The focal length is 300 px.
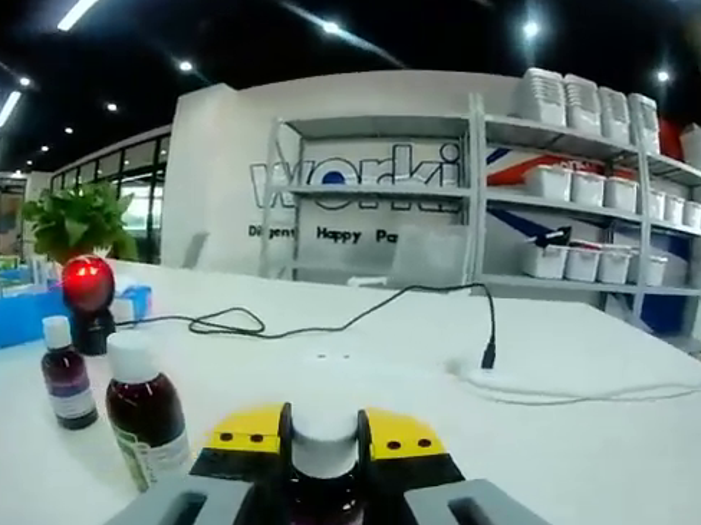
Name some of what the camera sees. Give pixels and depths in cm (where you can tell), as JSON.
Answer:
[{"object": "bottle", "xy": [326, 511], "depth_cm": 9.4}, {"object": "black cable", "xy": [338, 329]}]

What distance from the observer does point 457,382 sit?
1.131 ft

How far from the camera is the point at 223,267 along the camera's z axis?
2849mm

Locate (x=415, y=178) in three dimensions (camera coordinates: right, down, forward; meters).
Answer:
(0.559, -0.710, 2.481)

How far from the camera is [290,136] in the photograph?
8.653 ft

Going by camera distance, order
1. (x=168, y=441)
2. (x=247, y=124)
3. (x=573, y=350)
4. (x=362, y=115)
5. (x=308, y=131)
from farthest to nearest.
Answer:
(x=247, y=124) → (x=308, y=131) → (x=362, y=115) → (x=573, y=350) → (x=168, y=441)

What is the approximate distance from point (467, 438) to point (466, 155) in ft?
8.077

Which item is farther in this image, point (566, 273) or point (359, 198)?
point (359, 198)

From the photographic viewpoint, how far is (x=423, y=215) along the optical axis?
8.118ft

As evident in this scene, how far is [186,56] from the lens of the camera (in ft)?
7.619

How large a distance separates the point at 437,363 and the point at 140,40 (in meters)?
3.491

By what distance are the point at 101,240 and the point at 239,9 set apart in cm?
244.5

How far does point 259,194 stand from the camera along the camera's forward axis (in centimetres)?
276.2

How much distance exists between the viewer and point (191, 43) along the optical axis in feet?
7.005

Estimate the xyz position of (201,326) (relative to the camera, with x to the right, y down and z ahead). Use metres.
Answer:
(-0.269, 0.117, 0.500)

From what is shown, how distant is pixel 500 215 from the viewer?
7.514 feet

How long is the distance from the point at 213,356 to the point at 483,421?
349mm

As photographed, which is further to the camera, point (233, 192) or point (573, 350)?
point (233, 192)
